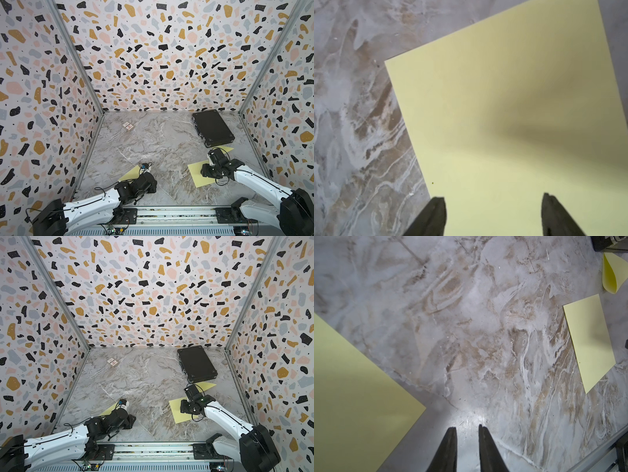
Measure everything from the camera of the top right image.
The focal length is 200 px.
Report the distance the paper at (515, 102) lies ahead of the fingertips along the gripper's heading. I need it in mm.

Roughly 48 mm ahead of the tips.

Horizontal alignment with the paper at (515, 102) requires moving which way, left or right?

Right, that's it.

